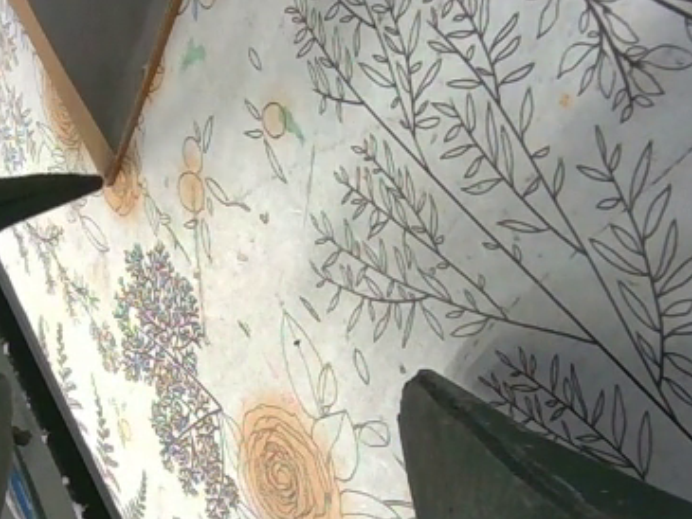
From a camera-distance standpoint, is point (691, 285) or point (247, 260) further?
point (247, 260)

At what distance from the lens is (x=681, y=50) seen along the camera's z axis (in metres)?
0.117

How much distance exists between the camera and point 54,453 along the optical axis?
1.109ft

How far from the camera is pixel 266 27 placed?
179 millimetres

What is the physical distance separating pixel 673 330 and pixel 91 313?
0.205 metres

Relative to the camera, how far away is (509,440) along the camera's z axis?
110 mm

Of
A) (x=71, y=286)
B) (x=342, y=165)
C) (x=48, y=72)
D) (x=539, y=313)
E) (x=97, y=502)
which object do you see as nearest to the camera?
(x=539, y=313)

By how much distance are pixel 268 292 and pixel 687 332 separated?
99mm

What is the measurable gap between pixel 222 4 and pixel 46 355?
191 millimetres

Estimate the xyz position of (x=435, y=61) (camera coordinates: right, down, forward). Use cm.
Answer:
(1.5, -3.4, 14.7)

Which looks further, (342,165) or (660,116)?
(342,165)

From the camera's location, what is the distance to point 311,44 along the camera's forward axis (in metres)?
0.170

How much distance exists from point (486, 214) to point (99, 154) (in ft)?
0.471

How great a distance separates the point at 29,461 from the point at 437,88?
29.5 cm

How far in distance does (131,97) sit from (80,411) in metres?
0.138

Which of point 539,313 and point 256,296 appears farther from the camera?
point 256,296

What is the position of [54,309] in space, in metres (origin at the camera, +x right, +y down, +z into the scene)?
(-0.114, 0.019, 0.306)

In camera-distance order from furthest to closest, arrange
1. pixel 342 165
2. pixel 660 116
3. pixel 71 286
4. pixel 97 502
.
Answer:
pixel 97 502, pixel 71 286, pixel 342 165, pixel 660 116

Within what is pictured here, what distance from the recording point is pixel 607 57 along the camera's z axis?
12.4cm

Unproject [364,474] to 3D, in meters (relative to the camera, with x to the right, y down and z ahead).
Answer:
(0.003, 0.047, 0.181)

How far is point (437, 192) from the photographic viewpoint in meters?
0.152

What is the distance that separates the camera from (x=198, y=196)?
8.37 inches

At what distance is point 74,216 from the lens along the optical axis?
0.275m
